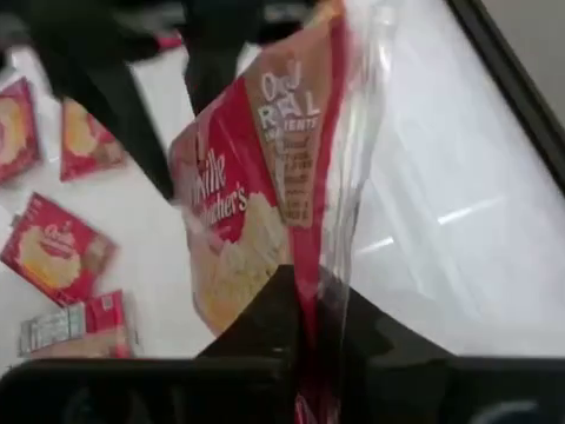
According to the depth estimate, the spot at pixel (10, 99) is 22 inches from the camera.
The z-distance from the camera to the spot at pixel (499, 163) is 15 inches.
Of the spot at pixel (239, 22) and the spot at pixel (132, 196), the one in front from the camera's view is the spot at pixel (239, 22).
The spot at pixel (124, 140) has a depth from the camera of 6 inches.
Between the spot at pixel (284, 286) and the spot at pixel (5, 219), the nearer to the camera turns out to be the spot at pixel (284, 286).
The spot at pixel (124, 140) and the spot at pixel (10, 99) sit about 22 inches from each other.
